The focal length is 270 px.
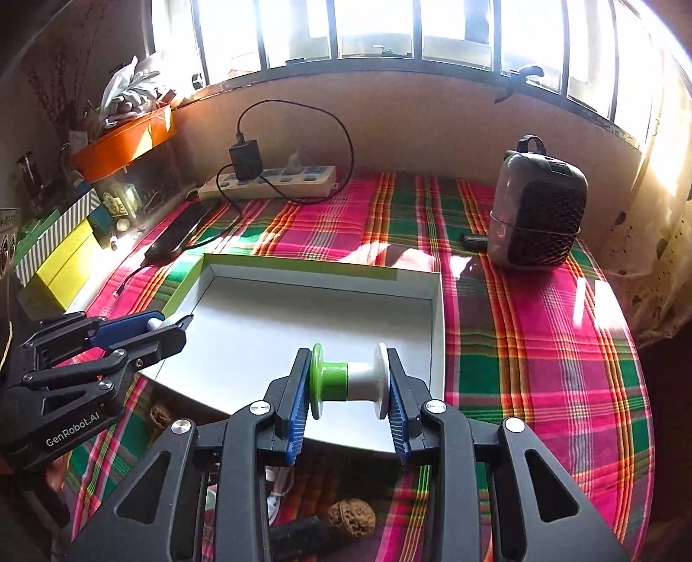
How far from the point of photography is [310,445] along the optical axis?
0.153 metres

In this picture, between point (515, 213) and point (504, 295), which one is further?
point (504, 295)

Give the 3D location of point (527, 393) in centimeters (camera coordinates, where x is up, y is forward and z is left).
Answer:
(-8.5, 16.8, -15.0)

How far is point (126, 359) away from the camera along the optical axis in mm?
98

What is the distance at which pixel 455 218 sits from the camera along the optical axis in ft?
1.114

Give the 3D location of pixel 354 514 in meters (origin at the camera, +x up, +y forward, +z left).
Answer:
(-0.126, 0.110, -0.006)

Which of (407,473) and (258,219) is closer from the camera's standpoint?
(407,473)

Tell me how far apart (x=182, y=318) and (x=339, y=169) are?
40.6cm

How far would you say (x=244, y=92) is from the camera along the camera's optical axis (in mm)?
382

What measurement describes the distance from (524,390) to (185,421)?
22.9cm

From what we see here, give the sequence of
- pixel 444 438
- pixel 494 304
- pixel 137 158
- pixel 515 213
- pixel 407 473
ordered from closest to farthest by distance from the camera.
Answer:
pixel 444 438 → pixel 407 473 → pixel 515 213 → pixel 494 304 → pixel 137 158

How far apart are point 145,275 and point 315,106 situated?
394 mm

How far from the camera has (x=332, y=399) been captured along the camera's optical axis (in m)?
0.099

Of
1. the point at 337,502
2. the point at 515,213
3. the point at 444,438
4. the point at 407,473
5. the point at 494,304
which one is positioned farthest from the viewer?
the point at 494,304

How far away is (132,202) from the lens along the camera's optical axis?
39.6 cm

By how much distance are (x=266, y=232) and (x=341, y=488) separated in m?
0.296

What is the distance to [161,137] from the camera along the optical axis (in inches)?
14.87

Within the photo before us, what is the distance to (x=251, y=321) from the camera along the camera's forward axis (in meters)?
0.235

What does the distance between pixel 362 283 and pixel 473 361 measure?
0.119 m

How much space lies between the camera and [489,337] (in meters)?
0.208

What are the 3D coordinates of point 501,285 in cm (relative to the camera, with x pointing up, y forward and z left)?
(0.5, 24.9, -16.8)

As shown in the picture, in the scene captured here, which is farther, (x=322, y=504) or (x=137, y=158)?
(x=137, y=158)

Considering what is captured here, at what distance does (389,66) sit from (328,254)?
0.339 metres
